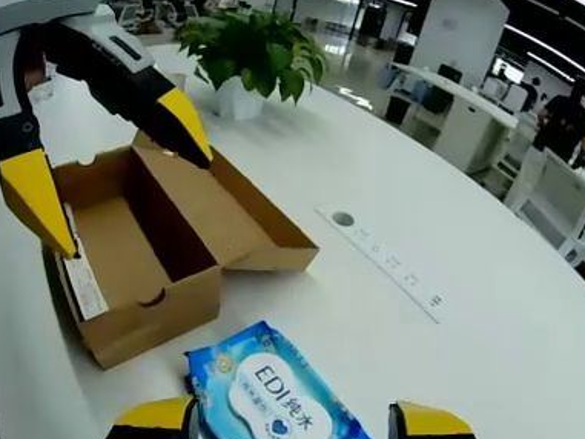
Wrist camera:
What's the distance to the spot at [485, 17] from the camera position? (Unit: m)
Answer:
3.915 m
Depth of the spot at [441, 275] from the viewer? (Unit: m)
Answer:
0.515 m
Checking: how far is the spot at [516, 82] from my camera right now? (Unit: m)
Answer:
4.501 m
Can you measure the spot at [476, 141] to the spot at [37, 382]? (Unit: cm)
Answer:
325.8 cm
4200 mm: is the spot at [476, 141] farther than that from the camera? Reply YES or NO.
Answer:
NO
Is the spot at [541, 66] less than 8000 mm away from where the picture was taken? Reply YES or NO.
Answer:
YES
